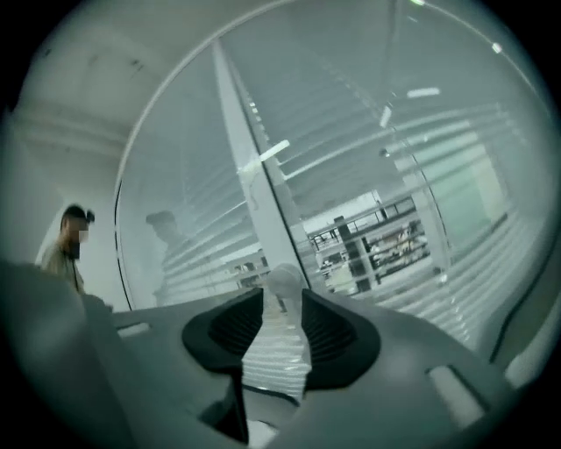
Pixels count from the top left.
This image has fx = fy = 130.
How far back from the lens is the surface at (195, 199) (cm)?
23.0
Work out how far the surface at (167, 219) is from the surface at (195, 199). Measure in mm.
138
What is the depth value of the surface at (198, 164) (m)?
0.232
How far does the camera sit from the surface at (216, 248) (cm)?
20.5
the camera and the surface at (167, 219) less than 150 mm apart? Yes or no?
no
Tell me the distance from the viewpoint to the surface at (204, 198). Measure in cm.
21.8
